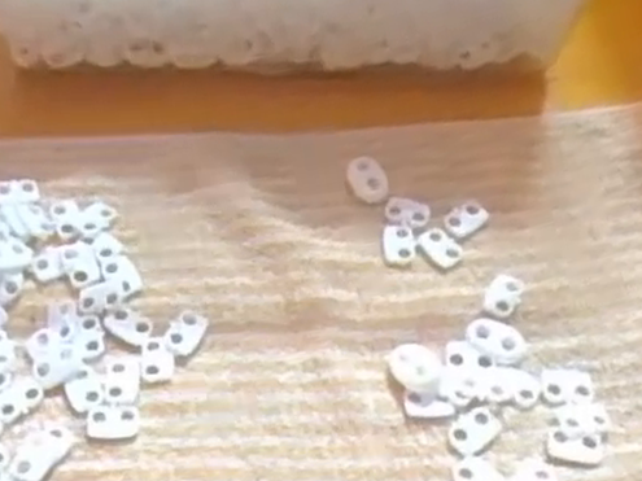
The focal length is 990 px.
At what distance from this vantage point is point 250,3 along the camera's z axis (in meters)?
0.412

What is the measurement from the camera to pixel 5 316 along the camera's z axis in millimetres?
376

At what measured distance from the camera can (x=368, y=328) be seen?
37.8 centimetres

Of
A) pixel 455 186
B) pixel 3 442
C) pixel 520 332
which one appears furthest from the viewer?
pixel 455 186

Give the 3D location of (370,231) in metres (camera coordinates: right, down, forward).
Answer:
(0.020, -0.004, 0.406)

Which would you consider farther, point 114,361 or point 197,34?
point 197,34

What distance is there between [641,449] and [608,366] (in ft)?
0.110

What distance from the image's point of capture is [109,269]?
0.391m

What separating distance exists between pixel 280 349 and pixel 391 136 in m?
0.116

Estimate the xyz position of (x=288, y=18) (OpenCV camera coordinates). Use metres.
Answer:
(-0.014, -0.094, 0.421)

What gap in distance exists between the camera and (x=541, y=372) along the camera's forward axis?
0.371 metres

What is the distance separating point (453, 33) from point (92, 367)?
0.206 m

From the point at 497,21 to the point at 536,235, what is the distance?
9.2 cm

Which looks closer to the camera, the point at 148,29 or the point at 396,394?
the point at 396,394

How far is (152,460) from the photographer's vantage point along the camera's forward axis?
0.347 meters

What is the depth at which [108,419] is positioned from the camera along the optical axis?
13.91 inches

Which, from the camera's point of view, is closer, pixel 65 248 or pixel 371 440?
pixel 371 440

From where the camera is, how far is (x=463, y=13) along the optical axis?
419mm

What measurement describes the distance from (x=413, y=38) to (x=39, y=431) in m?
0.224

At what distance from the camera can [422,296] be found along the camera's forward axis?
391 mm

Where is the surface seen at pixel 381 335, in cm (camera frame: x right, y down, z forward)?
(2.3, 3.6, 37.7)

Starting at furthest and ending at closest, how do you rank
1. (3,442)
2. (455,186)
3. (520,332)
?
1. (455,186)
2. (520,332)
3. (3,442)

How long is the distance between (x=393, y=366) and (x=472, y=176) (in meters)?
0.100
